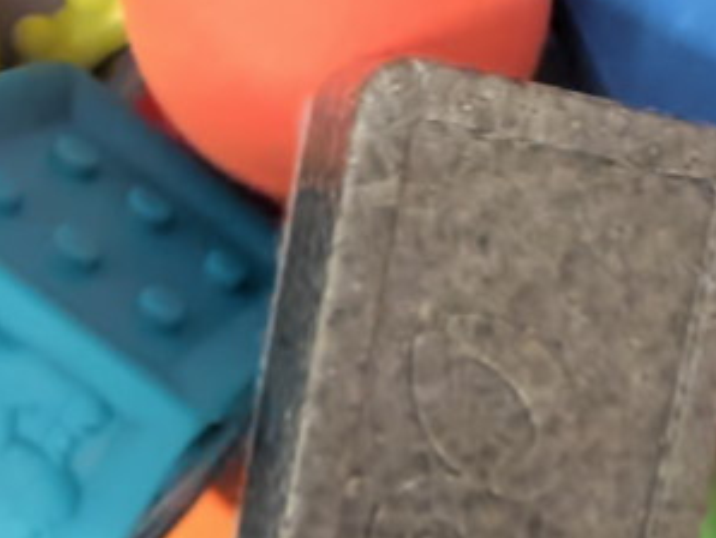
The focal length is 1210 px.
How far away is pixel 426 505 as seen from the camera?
5.32 inches

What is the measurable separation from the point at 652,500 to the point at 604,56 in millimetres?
66

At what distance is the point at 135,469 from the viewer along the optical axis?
146 millimetres

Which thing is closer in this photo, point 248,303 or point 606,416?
point 606,416

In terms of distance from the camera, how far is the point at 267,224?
19.1cm

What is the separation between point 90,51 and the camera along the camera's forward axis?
212 millimetres

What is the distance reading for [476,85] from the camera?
0.428ft

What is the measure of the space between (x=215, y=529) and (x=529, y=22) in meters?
0.106

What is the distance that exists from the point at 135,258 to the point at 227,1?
1.39 inches

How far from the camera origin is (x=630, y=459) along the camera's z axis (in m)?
0.139

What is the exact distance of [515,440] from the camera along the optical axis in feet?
0.449

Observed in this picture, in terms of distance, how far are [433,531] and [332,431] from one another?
0.056ft

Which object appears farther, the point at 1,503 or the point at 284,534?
the point at 1,503

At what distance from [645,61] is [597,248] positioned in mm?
42

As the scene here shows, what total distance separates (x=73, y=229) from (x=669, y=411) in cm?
7.8

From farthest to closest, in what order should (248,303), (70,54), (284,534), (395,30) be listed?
(70,54)
(248,303)
(395,30)
(284,534)

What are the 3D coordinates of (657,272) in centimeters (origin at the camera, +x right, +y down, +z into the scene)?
(3.4, 0.0, 13.8)

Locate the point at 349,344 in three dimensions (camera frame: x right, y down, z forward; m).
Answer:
(-0.001, 0.008, 0.131)

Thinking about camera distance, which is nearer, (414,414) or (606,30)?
(414,414)

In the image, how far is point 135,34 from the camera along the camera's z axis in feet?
0.557

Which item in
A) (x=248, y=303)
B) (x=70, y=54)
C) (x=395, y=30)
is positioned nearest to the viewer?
(x=395, y=30)

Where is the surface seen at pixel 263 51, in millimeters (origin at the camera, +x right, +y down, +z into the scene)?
(-12, -27, 156)

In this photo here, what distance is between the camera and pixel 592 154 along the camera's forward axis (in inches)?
5.30
